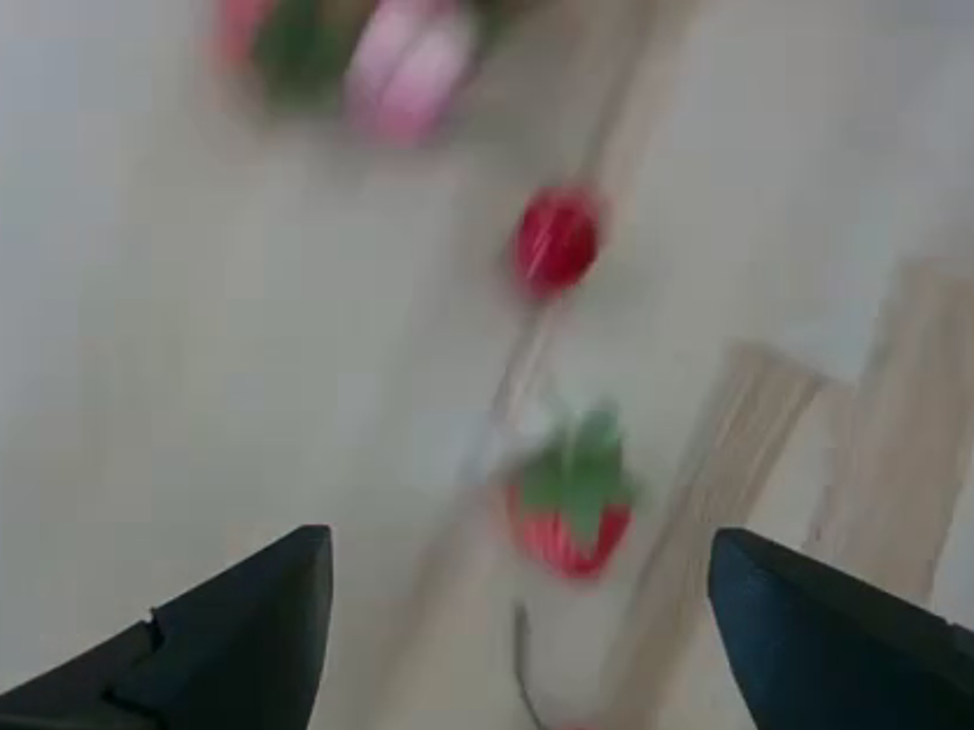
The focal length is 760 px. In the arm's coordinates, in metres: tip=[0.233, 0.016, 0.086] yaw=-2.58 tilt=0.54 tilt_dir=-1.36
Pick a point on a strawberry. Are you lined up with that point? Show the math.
Strawberry: pixel (572, 497)
Going straight down, the gripper lands at: (427, 553)
Gap right in the picture ≈ 0.030 m
Gap up in the picture ≈ 0.013 m
Picture right, in the arm's axes = (cos(yaw), sin(yaw)) = (cos(-2.58), sin(-2.58)) = (-0.846, -0.533)
Picture up, in the arm's axes = (-sin(yaw), cos(yaw)) = (0.533, -0.846)
Move = gap right * picture right + gap up * picture up = 0.030 * (-0.846, -0.533) + 0.013 * (0.533, -0.846) = (-0.018, -0.027) m
New position = tip + move = (0.233, 0.016) + (-0.018, -0.027) = (0.215, -0.011) m
Length of the move = sqrt((-0.018)^2 + (-0.027)^2) = 0.032 m
Lined up (within 0.02 m)? 0.032 >= 0.02, so no
